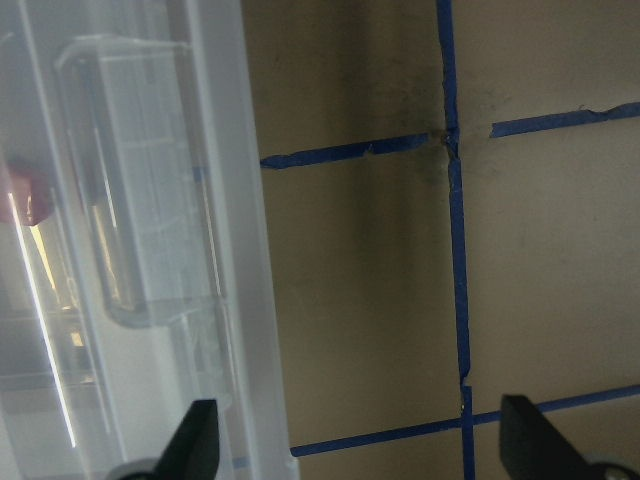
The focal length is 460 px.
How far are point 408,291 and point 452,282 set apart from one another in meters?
0.04

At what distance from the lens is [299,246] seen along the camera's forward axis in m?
0.34

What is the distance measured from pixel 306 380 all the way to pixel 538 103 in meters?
0.27

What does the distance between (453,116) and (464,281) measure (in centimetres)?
12.4

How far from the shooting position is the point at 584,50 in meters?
0.32

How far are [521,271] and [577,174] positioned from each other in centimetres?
8.3

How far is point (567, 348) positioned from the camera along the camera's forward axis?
15.01 inches

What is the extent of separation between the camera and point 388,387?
0.38 meters

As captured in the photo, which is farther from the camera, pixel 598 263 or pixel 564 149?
pixel 598 263

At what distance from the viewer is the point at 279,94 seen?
30.7cm

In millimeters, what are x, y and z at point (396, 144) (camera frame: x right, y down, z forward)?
(49, -65, 323)

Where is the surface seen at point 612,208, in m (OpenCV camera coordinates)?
(0.218, -0.022, 0.351)

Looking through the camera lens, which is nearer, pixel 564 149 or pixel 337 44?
pixel 337 44

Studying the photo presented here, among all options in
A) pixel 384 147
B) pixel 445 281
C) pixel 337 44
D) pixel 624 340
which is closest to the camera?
pixel 337 44

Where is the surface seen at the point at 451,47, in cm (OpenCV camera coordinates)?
(8.4, -12.7, 30.9)

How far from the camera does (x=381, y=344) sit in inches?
14.33

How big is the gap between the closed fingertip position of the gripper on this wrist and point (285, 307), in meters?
0.19

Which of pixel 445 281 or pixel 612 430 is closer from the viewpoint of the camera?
pixel 445 281

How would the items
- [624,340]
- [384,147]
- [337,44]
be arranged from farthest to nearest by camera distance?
[624,340] > [384,147] > [337,44]

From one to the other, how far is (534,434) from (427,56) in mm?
255

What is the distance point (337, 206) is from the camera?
331 mm

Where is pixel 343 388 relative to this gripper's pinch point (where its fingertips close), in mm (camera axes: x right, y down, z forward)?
(3, 62, 212)

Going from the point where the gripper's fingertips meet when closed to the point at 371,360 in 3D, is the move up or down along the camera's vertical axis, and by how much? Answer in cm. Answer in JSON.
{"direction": "down", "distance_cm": 3.8}

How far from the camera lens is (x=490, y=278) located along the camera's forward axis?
35.7cm

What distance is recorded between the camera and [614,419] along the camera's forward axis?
406 millimetres

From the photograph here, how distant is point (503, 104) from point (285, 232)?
0.582 feet

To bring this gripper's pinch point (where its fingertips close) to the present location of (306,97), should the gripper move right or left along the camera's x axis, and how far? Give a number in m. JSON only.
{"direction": "left", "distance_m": 0.024}
